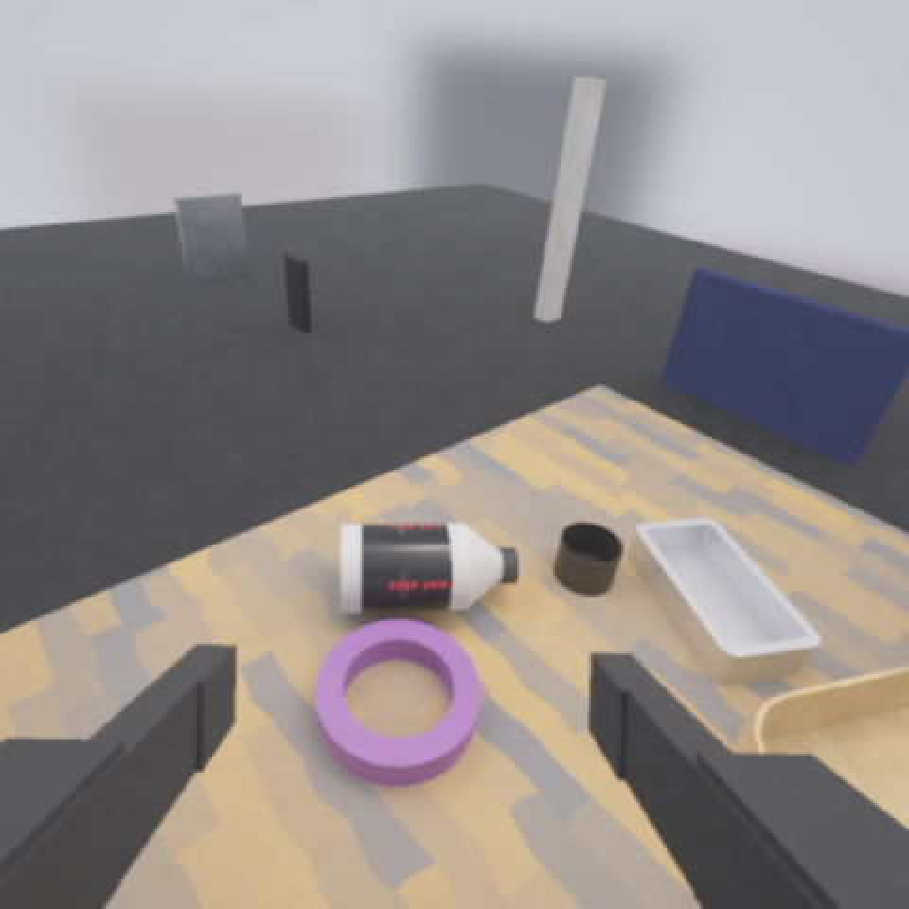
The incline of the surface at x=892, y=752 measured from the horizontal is 0°.
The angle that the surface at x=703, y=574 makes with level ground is 0°.
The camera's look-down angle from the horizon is 34°.
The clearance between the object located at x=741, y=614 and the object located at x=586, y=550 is 0.9 inches.
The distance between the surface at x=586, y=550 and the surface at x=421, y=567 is 7.3 inches.
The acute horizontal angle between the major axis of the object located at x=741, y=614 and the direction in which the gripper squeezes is 79°.
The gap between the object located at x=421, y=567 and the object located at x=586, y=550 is 1.8 inches.
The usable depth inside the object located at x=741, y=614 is 1.0 inches.
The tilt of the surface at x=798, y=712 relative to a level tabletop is 90°.
